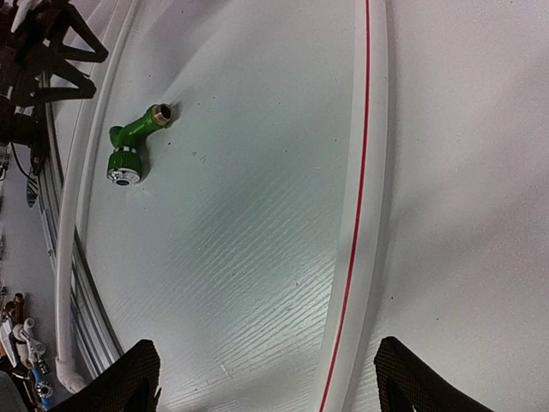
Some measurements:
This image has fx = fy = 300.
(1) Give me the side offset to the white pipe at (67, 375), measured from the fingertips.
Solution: Left: 306 millimetres
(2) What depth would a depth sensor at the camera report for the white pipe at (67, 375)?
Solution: 325 millimetres
